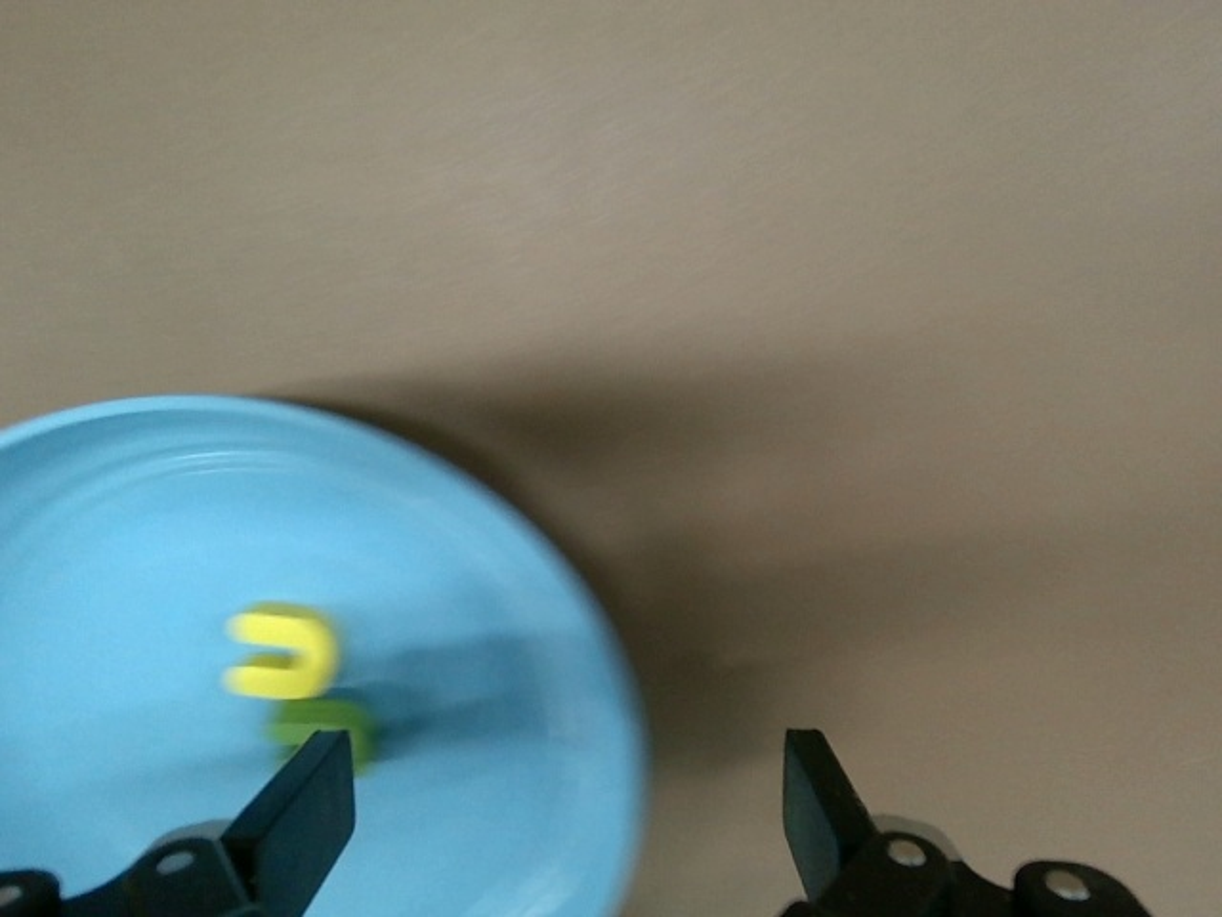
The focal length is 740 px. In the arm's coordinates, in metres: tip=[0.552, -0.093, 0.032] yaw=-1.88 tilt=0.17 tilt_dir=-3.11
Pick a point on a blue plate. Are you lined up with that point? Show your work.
Blue plate: at (573, 652)
Where the gripper would land: (570, 685)
Error right in the picture ≈ 0.001 m
Error up in the picture ≈ 0.010 m
Picture right, in the arm's axes = (cos(yaw), sin(yaw)) = (cos(-1.88), sin(-1.88)) = (-0.304, -0.953)
Picture up, in the arm's axes = (-sin(yaw), cos(yaw)) = (0.953, -0.304)
Move = error right · picture right + error up · picture up = 0.001 · (-0.304, -0.953) + 0.010 · (0.953, -0.304) = (0.009, -0.004) m
Target = tip + move = (0.552, -0.093) + (0.009, -0.004) = (0.561, -0.097) m
Length of the move = √(0.009² + (-0.004)²) = 0.010 m
Lined up (within 0.02 m)? 0.010 < 0.02, so yes
